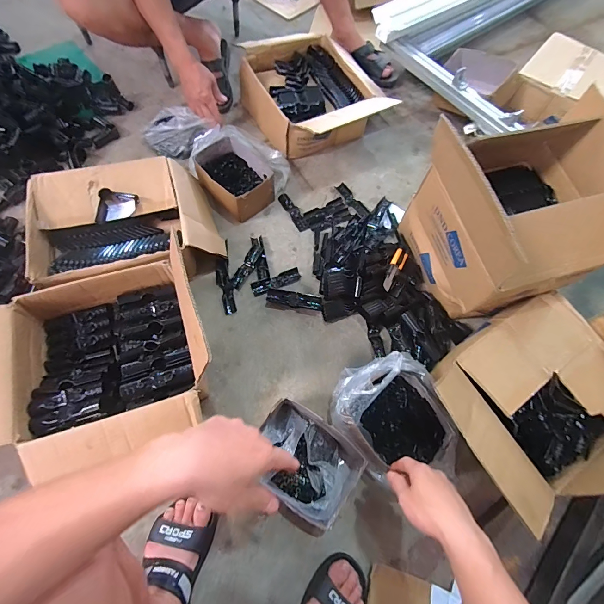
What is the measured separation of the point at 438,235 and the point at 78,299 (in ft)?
2.645

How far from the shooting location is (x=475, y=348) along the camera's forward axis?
27.64 inches

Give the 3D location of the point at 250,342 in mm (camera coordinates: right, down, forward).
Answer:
(-123, 96, 822)

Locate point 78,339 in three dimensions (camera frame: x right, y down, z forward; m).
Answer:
(-0.492, 0.083, 0.757)

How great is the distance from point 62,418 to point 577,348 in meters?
1.030

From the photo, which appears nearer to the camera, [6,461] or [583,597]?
[583,597]

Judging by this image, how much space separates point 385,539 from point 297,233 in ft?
2.399

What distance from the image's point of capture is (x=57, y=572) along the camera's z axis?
0.260 meters

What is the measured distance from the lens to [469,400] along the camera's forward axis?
61.7cm

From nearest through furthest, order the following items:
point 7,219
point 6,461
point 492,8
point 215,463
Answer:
point 215,463
point 6,461
point 7,219
point 492,8

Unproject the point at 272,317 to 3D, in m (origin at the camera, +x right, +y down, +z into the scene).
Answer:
(-0.073, 0.039, 0.846)

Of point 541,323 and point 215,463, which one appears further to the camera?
point 541,323

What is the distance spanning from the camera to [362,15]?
4.328 feet

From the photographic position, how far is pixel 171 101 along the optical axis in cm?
117.4

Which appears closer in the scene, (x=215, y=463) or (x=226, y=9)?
(x=215, y=463)

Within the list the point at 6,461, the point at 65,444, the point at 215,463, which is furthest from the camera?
the point at 6,461

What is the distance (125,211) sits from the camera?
825 mm

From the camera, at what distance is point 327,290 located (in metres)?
0.833

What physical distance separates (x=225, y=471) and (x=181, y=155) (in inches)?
38.16

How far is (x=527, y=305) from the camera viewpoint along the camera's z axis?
2.486ft

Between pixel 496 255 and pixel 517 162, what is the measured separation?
0.371 m

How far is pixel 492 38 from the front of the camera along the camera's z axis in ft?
4.599

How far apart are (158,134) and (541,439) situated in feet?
3.973
